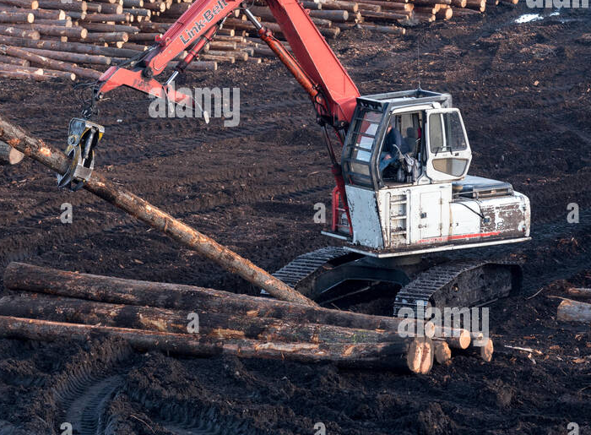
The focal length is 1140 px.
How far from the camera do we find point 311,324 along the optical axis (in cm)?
972

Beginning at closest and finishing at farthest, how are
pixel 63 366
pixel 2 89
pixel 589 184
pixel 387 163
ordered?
pixel 63 366 < pixel 387 163 < pixel 589 184 < pixel 2 89

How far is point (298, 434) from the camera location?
831cm

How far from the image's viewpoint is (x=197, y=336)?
982 cm

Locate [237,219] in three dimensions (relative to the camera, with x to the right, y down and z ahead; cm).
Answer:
(-71, 2, 1402)

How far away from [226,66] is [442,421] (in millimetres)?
13396

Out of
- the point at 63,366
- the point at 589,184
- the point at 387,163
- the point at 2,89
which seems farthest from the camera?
the point at 2,89

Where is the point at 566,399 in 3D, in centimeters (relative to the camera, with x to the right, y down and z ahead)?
(206, 138, 910)

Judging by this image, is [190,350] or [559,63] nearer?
[190,350]

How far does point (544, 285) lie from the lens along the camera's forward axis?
1249 cm

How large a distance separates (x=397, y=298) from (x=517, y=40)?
1228cm

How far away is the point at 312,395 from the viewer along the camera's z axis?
29.6 feet

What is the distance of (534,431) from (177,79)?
42.7 feet

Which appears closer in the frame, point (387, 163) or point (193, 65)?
point (387, 163)

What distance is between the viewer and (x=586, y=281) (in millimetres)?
12280

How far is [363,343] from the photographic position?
9.43m

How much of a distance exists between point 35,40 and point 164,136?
4766mm

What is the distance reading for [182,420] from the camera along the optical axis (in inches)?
340

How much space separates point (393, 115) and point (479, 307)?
2.13 metres

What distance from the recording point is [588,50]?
71.1ft

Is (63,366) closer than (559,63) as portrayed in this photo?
Yes

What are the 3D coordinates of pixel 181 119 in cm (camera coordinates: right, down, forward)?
(-180, -154, 1791)

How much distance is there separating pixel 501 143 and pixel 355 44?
6.15 metres
